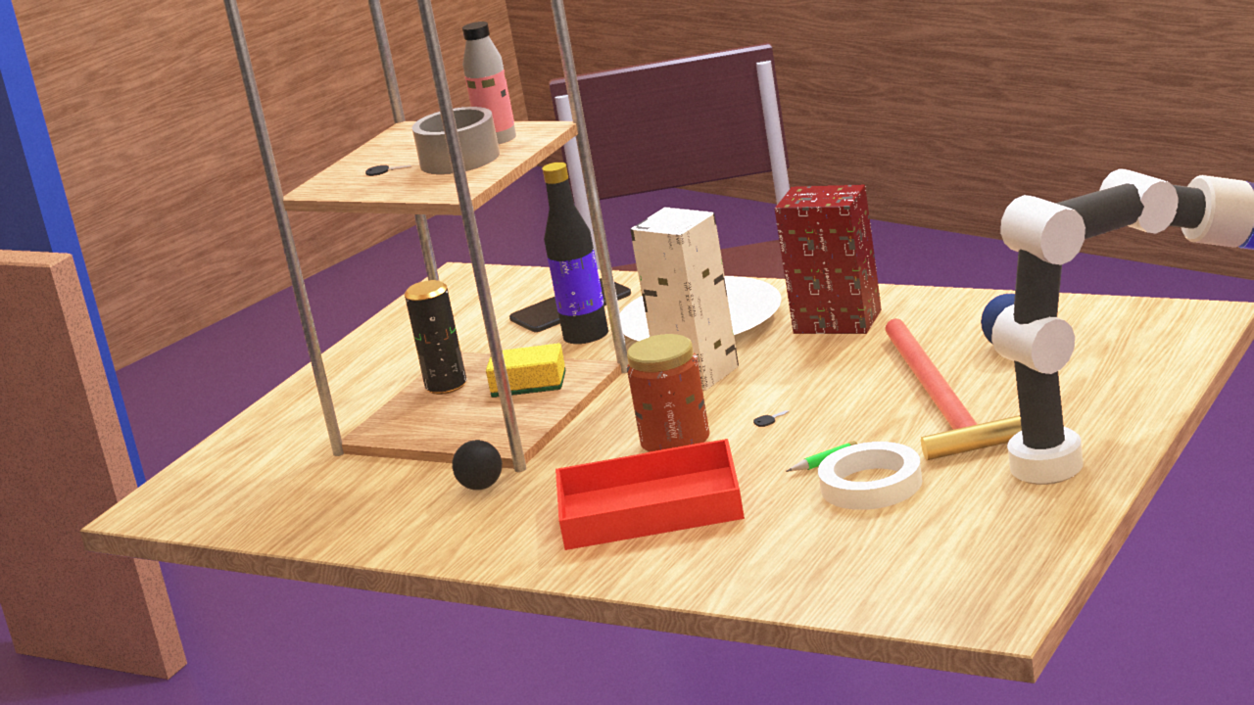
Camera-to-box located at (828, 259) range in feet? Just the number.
9.1

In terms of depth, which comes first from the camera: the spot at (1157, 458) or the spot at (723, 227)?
spot at (1157, 458)

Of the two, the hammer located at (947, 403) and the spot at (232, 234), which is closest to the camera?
hammer located at (947, 403)

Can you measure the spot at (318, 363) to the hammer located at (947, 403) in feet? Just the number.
2.4

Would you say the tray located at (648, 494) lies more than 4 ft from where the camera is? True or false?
True

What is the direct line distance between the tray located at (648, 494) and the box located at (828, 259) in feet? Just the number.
1.5

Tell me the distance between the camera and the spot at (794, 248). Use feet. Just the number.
9.2

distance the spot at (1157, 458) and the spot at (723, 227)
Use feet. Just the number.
11.4

